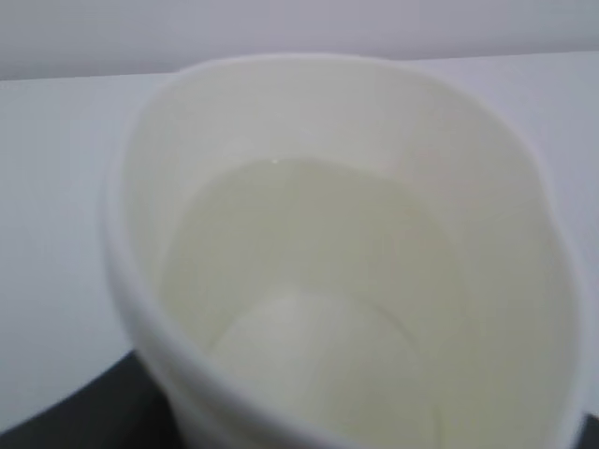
At what distance from the camera does the spot at x=82, y=137 appear? Tell me briefly.
Close to 235 millimeters.

What's the camera's distance to the spot at x=68, y=202? Answer in a sentence.
I'd estimate 192 millimeters.

I want to know how far the spot at x=514, y=85 is from the camera. Tell me briefly.
Estimated at 319 millimeters.

Which is nearer to the camera, would you say: the spot at x=56, y=34 or the spot at x=48, y=348? Tell me briefly.
Should be the spot at x=48, y=348.

The spot at x=55, y=18: less than 200 millimeters from camera?
No.

What is the distance between the camera and the spot at x=570, y=171? Answer in a sentence.
It's roughly 230 millimeters from the lens.

Roughly how far is the spot at x=514, y=85 from the spot at x=82, y=137 in the actual scene? Tell me briefly.
About 275 millimeters, straight-line.

